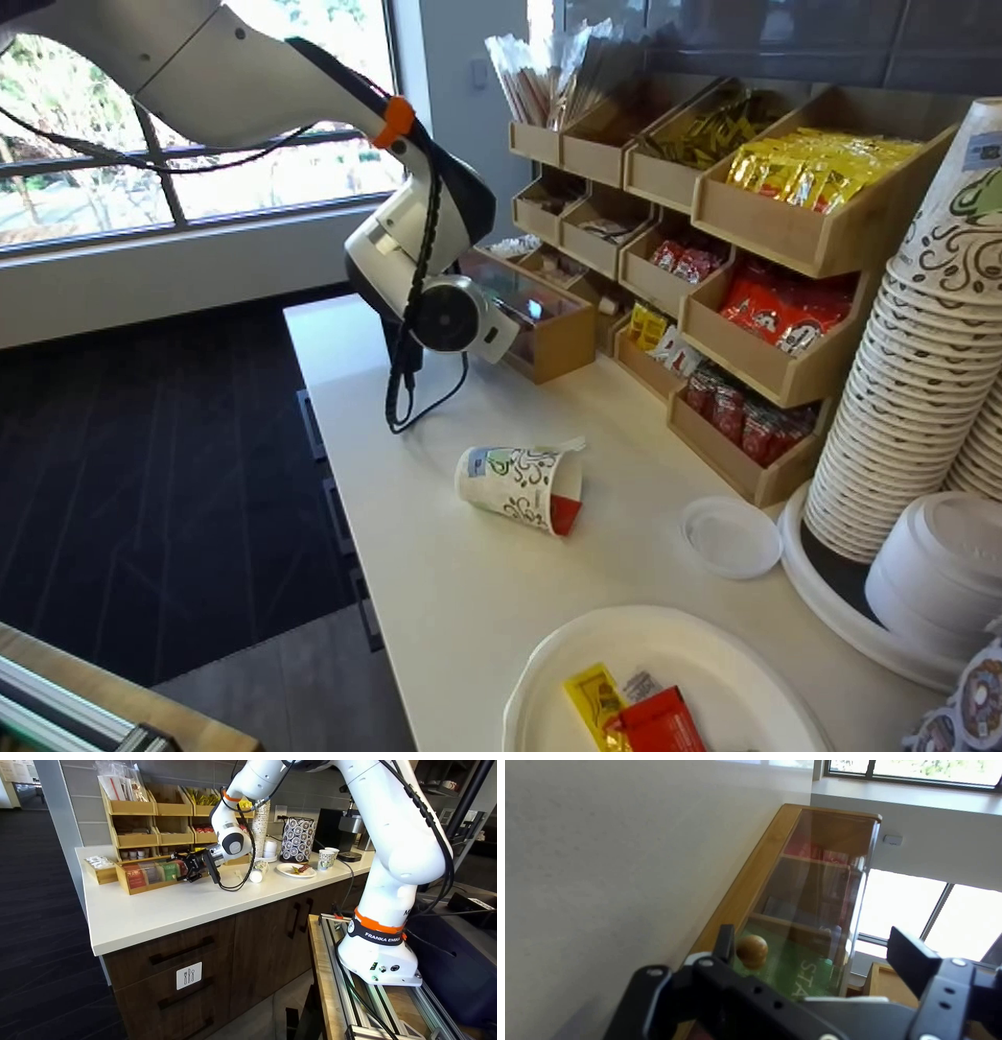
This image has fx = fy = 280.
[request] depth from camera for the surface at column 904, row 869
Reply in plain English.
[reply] 216 centimetres.
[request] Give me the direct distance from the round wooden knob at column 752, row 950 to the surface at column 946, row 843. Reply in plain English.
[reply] Around 222 centimetres, point to point.
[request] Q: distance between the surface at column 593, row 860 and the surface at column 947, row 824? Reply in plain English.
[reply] Just about 225 centimetres.
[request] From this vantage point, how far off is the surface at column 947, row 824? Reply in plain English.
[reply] The camera is 187 centimetres from the surface at column 947, row 824.
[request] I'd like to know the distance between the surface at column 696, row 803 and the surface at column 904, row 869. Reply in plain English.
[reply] Close to 234 centimetres.
